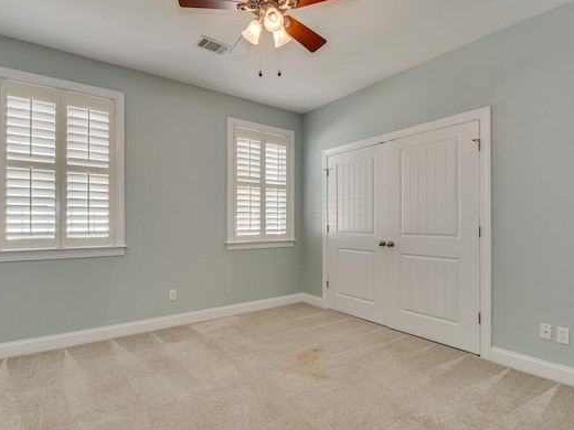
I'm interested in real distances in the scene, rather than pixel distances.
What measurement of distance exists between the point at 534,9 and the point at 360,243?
8.67 feet

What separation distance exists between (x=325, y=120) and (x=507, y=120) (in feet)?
7.52

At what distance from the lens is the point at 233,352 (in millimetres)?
3060

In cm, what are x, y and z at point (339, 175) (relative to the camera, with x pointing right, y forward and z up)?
(68, 434, 51)

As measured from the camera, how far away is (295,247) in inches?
192

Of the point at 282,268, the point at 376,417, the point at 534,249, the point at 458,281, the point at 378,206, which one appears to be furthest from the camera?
the point at 282,268

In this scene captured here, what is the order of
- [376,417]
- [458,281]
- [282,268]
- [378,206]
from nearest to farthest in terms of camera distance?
[376,417]
[458,281]
[378,206]
[282,268]

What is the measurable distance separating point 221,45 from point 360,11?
1268mm

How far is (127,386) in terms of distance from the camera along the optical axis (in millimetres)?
2424

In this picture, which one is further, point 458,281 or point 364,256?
point 364,256

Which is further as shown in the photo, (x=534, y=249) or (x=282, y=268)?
(x=282, y=268)

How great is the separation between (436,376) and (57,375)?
2.89 m

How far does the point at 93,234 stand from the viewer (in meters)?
3.31

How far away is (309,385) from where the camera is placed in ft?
8.04

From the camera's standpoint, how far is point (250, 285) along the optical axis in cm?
442

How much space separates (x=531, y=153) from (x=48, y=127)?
164 inches

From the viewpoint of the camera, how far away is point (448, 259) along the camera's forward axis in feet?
10.5

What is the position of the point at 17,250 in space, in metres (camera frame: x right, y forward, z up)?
(-2.34, 2.92, -0.31)

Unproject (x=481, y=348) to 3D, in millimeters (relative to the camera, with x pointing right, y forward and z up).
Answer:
(1676, 2926, -1152)

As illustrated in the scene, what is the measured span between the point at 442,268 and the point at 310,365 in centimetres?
156

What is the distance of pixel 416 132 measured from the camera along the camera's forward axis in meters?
3.44

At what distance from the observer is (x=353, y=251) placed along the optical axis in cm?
417

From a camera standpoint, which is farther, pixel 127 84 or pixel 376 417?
pixel 127 84
